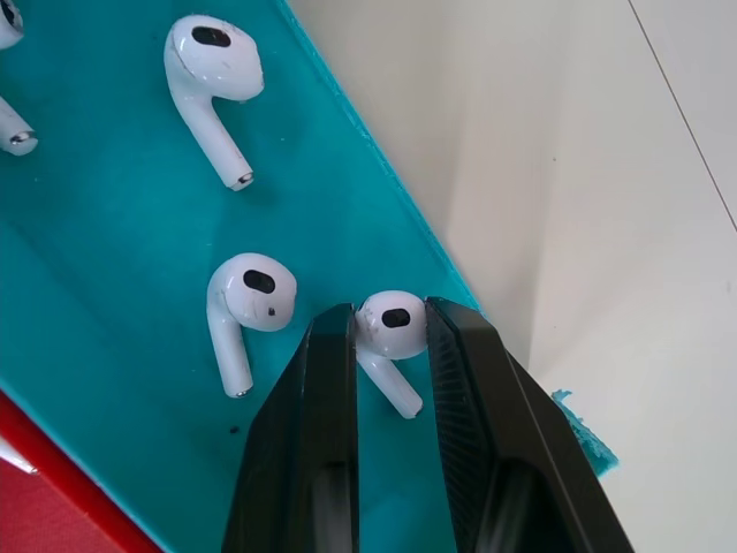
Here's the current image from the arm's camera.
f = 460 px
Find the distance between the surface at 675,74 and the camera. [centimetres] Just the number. 13.9
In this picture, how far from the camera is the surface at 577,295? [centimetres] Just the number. 14.1
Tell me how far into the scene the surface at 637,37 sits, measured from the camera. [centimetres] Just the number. 13.4
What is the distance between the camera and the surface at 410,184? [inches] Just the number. 4.9
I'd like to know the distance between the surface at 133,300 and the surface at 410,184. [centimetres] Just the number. 7.5
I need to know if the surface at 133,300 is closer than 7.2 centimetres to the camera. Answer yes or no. No
